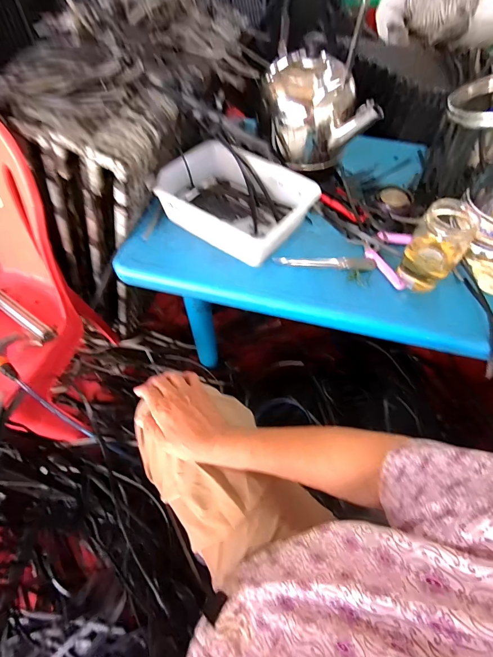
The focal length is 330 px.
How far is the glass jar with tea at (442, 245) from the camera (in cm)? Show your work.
Opposite edges: (464, 203), (408, 288)
True span: about 16.2 cm
Apparent span = sqrt((464 - 408)^2 + (288 - 203)^2) = 102 px
Depth = focal length * true span / apparent span = 330 * 16.2 / 102 = 52.4 cm
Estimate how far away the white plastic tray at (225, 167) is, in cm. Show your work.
Opposite edges: (168, 163), (295, 230)
True span: about 27.9 cm
Apparent span = sqrt((295 - 168)^2 + (230 - 163)^2) = 144 px
Depth = focal length * true span / apparent span = 330 * 27.9 / 144 = 63.9 cm
